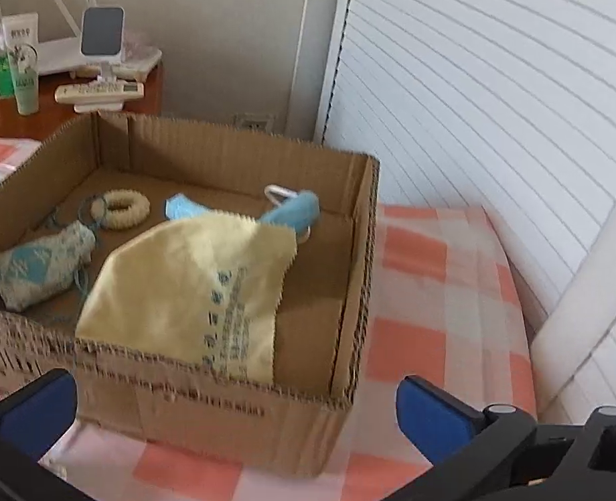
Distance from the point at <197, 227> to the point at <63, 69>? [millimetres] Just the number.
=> 613
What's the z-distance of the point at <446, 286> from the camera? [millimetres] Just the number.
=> 399
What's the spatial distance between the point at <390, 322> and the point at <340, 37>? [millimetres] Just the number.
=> 711
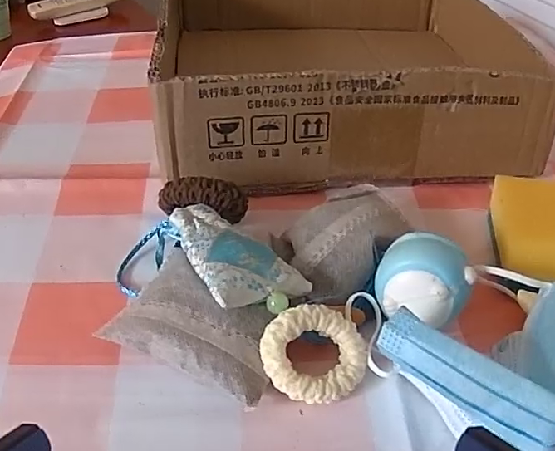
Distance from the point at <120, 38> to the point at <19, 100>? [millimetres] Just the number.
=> 137
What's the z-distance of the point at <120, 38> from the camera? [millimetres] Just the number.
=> 567
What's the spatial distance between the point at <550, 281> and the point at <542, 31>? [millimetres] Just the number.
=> 445
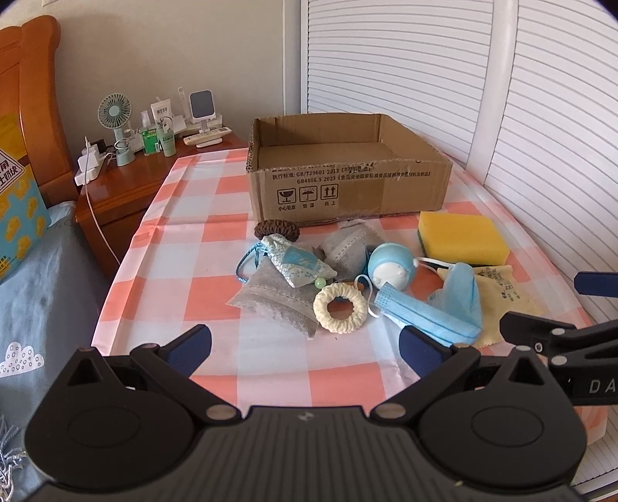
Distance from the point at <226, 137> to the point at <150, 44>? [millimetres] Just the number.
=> 452
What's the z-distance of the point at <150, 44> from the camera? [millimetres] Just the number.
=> 630
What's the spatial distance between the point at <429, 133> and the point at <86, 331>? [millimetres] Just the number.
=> 869
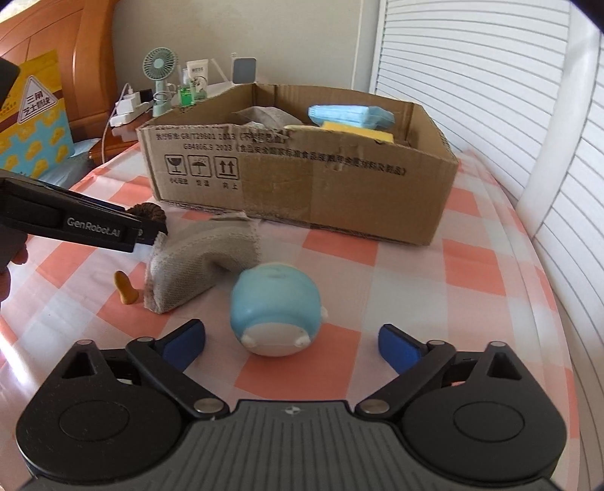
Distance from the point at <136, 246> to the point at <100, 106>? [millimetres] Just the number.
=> 733
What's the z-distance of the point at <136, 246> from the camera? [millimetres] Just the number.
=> 205
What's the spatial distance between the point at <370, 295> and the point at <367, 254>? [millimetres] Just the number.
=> 40
